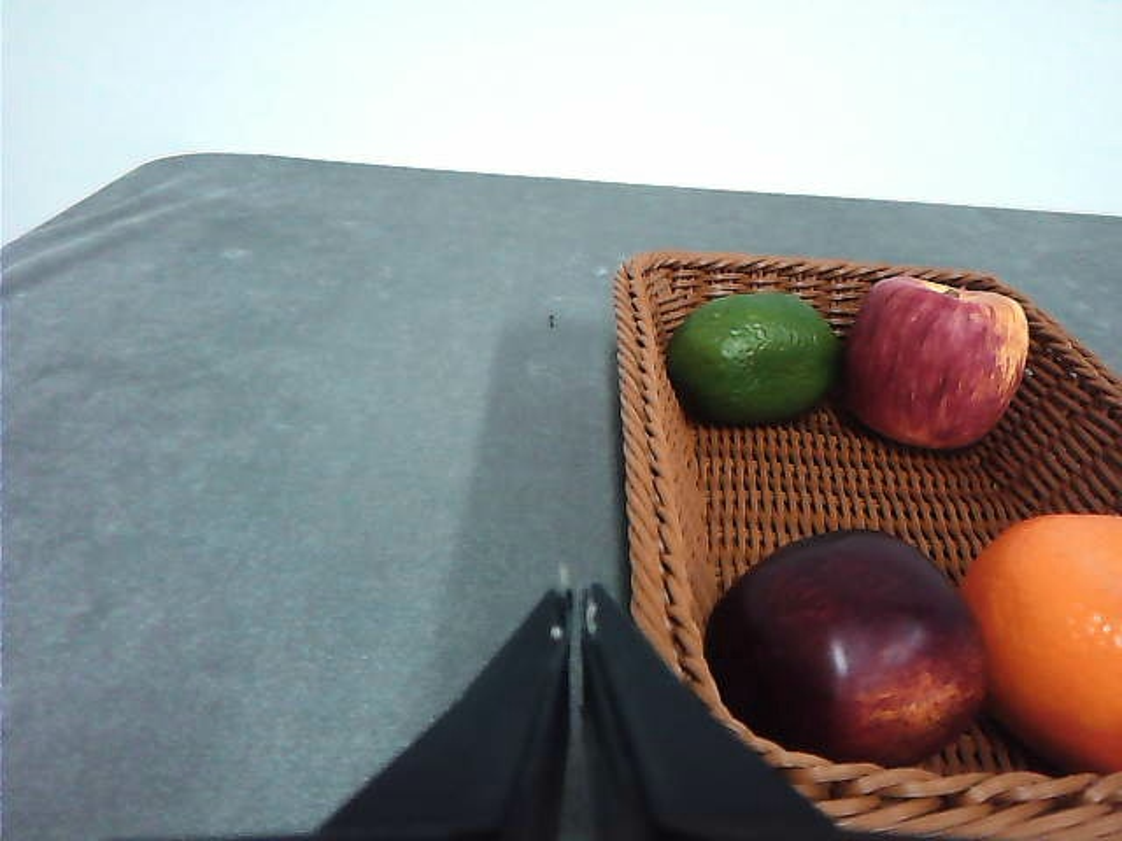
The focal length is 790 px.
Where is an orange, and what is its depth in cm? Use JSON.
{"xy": [1056, 636], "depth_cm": 20.3}
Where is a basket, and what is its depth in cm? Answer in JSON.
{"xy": [653, 528], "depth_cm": 22.3}
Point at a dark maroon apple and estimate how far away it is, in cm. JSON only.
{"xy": [845, 643], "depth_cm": 19.0}
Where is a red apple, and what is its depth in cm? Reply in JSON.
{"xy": [933, 360], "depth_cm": 32.0}
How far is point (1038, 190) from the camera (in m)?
0.733
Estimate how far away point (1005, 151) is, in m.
0.713
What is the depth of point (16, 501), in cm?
30.4
